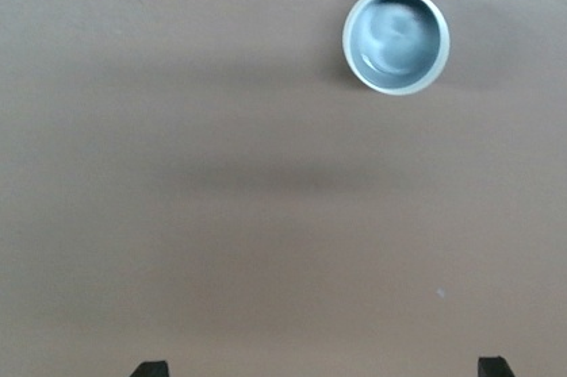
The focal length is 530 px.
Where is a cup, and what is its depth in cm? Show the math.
Pixel: (394, 33)
Endpoints: (357, 1), (433, 80)
Apparent size = sqrt((433 - 357)^2 + (80 - 1)^2) = 110 px
Real size ≈ 9.7 cm
Distance from the camera = focal length * real size / apparent size = 530 * 9.7 / 110 = 46.7 cm
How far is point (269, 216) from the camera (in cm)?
57.4
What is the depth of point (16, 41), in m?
0.54
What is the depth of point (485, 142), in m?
0.53
